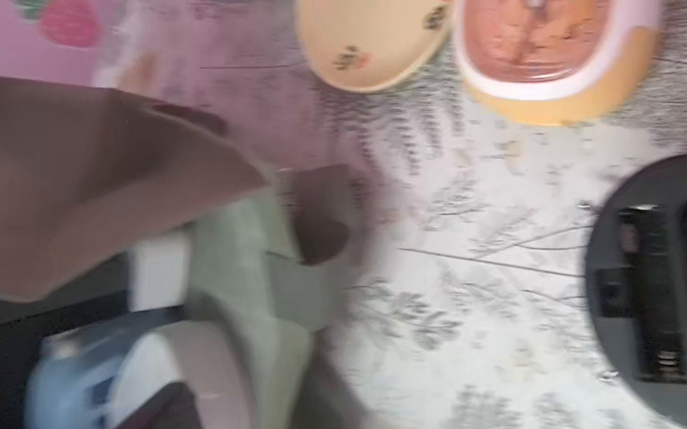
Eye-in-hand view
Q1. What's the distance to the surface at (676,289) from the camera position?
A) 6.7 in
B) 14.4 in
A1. A) 6.7 in

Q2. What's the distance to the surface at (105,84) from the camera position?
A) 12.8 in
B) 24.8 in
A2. B) 24.8 in

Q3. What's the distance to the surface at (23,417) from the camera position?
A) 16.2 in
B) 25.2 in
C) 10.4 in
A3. A) 16.2 in

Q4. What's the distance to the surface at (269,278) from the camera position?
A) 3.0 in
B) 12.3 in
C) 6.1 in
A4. B) 12.3 in

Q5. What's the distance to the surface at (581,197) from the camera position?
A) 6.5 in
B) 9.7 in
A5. B) 9.7 in

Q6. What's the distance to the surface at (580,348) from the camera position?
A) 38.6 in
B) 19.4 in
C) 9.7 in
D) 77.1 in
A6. C) 9.7 in

